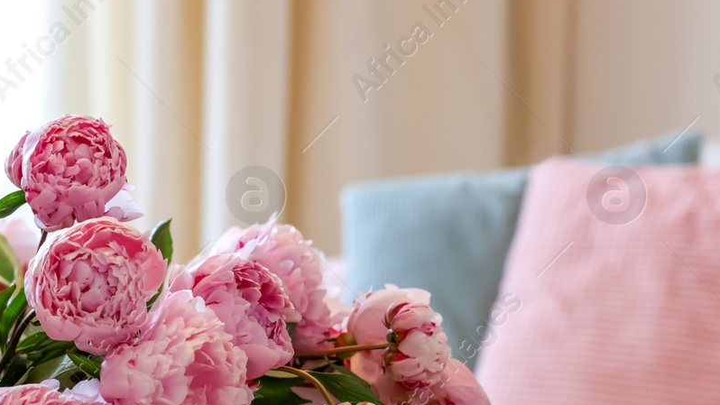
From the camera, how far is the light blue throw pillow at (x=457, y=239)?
The light blue throw pillow at (x=457, y=239) sits about 259.9 cm away.

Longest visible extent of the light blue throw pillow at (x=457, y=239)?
Around 45.7 cm, longest side.

